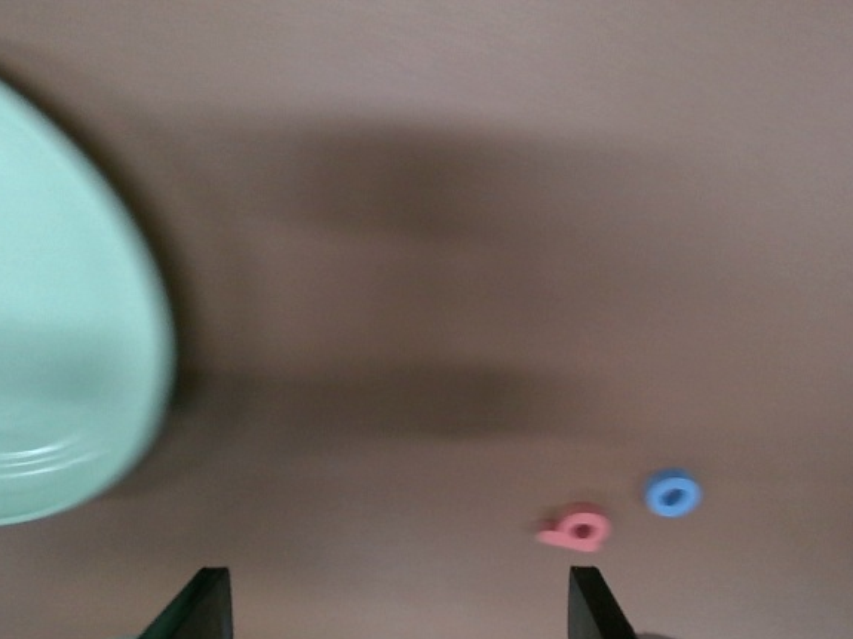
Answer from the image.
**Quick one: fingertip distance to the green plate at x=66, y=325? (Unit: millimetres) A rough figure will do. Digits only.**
172

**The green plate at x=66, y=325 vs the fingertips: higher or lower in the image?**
higher

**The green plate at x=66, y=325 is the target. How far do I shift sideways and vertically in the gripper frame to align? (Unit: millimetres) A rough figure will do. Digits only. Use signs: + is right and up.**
(-139, 71)

